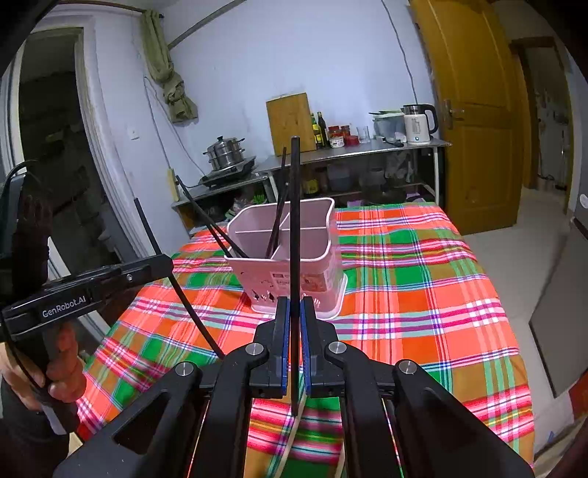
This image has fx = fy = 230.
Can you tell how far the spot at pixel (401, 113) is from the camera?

42.8 inches

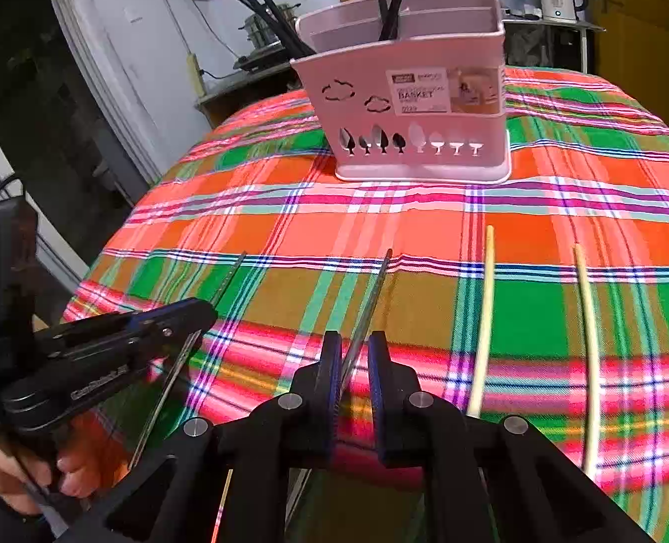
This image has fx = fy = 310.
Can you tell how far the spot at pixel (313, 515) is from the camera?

4.0 inches

